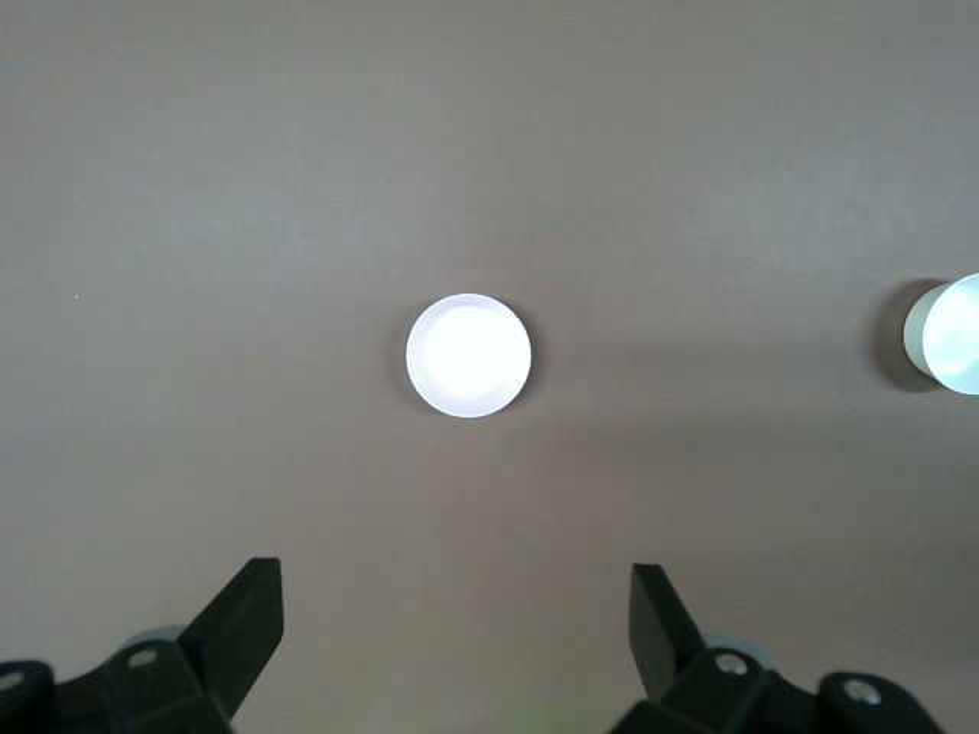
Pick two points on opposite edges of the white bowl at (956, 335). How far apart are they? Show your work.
Real size ≈ 9.7 cm
Edges: (940, 285), (940, 384)
Apparent size = 384 - 285 = 99 px
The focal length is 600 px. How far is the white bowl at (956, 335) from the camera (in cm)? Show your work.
Distance from the camera = focal length × real size / apparent size = 600 × 9.7 / 99 = 58.8 cm
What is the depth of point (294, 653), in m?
0.65
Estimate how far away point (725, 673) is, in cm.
10.3
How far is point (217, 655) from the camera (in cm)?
11.8
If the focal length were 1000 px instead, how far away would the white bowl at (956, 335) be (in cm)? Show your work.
Distance from the camera = focal length × real size / apparent size = 1000 × 9.7 / 99 = 98.0 cm
